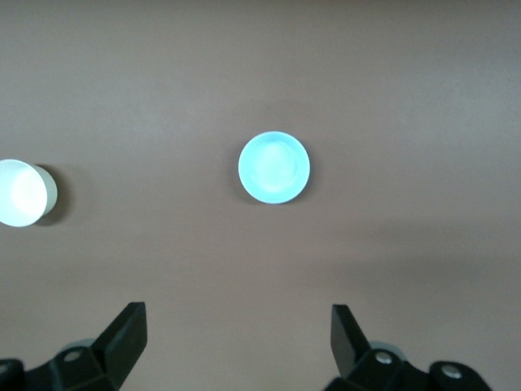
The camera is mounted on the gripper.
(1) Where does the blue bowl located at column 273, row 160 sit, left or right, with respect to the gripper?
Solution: Compared with the jaws, the blue bowl located at column 273, row 160 is off to the right.
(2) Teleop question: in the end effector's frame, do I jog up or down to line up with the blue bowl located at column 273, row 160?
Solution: In the gripper's own frame, pointing straight at the blue bowl located at column 273, row 160 requires the gripper to move up.
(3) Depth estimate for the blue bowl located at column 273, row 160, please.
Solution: Relative to the camera, the blue bowl located at column 273, row 160 sits at a depth of 56.7 cm.
